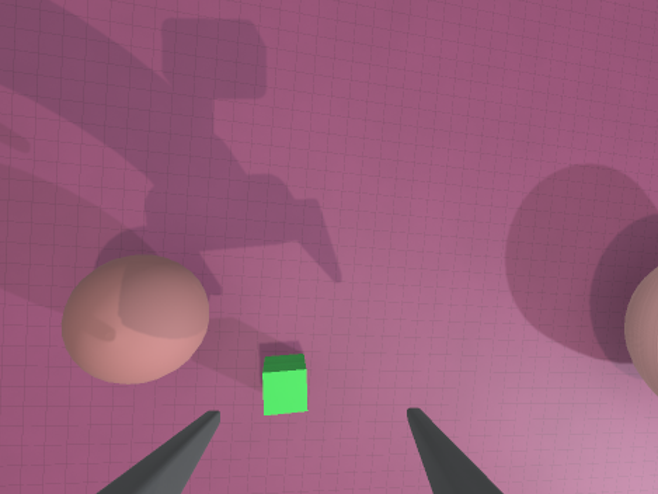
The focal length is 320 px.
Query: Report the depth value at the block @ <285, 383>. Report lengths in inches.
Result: Roughly 7.6 inches
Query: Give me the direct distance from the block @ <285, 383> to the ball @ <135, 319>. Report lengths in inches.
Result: Roughly 3.6 inches
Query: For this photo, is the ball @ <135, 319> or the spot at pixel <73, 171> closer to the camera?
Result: The ball @ <135, 319>
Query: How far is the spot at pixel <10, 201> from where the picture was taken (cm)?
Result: Roughly 19.5 centimetres
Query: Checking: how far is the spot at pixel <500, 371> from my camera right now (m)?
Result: Roughly 0.242 metres
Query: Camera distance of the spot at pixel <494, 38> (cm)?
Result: Roughly 23.2 centimetres
